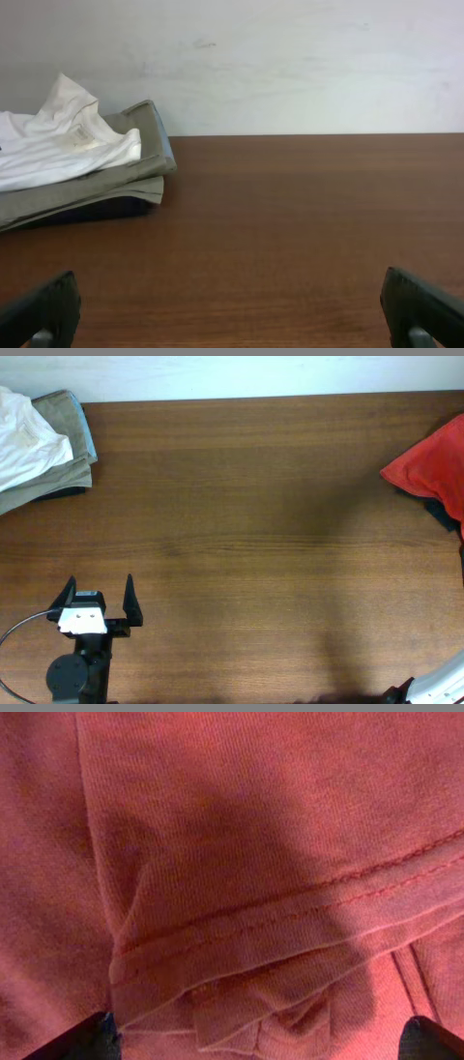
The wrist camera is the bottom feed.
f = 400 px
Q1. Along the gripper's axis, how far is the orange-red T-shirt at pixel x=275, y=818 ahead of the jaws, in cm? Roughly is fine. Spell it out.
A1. Three centimetres.

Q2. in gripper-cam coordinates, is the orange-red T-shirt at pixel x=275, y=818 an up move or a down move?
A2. Up.

